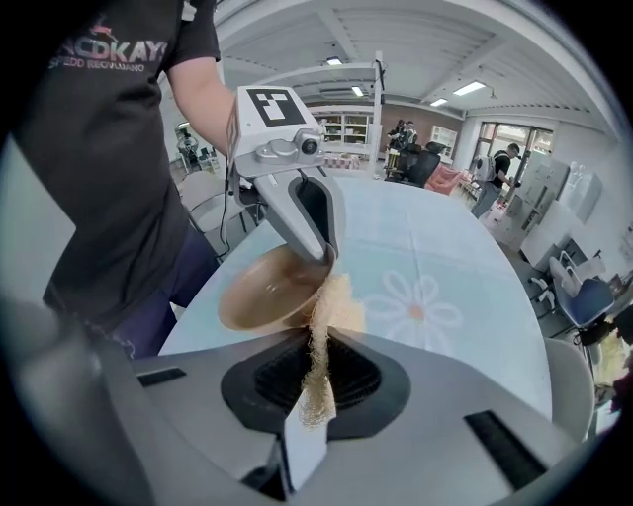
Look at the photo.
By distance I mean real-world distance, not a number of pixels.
(1) Distance, the point at <352, 273> to the point at <437, 351>? No need to be exact.
Solution: That's roughly 17 centimeters.
(2) Please verify whether the lens is less than 9 centimeters from the point at <437, 351>. Write 1 for yes and 0 for no.
Solution: 0
(3) Compute the depth of the point at <328, 159> in camera coordinates. No need to be exact.
Solution: Maybe 201 centimeters.
(4) Is the point at <438, 226> nearer the camera than the point at <403, 323>, or is it the reverse?
Solution: That would be the point at <403, 323>.
(5) Is the point at <352, 273> farther from the camera than the point at <393, 320>, or is it the other way around?
Solution: The point at <352, 273> is the more distant one.
(6) The point at <204, 298> is how far from the camera? No need to be exact.
Solution: About 22 centimeters from the camera.
(7) I need the actual distance from the point at <328, 159> to the point at <403, 323>, not the on-screen one. No need to be exact.
Solution: About 238 centimeters, straight-line.
